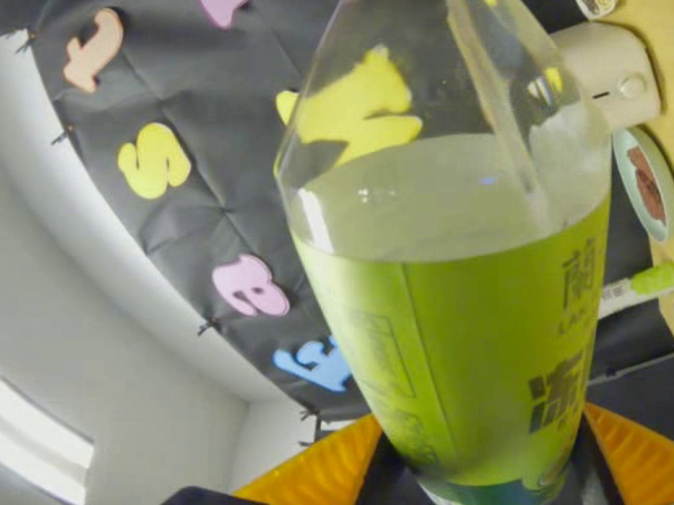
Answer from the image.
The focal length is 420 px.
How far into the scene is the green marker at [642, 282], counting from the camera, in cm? 53 centimeters
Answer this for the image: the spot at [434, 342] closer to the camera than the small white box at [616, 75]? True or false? true
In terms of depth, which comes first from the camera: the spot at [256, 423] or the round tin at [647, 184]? the round tin at [647, 184]
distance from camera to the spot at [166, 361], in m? 1.70 meters
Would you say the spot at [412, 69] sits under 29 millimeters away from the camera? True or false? false
